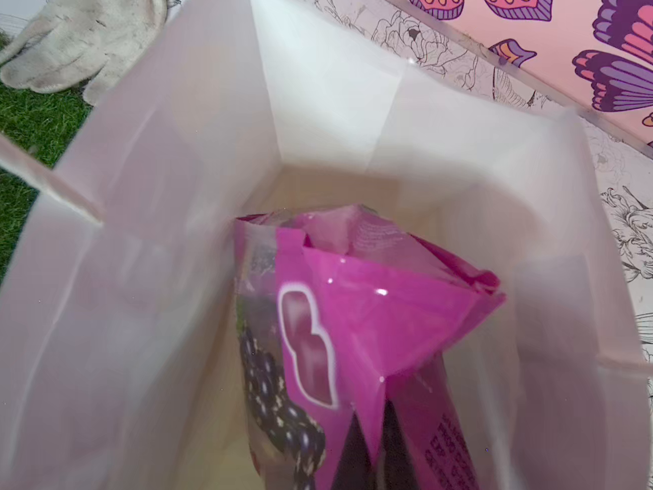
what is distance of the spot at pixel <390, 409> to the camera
Approximately 8.1 cm

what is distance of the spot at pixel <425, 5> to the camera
Approximately 42.0 cm

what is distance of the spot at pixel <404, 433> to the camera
Approximately 7.5 cm

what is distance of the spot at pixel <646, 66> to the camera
Approximately 32.3 cm

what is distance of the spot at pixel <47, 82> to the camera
Approximately 36.9 cm

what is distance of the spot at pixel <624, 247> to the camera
Approximately 35.2 cm

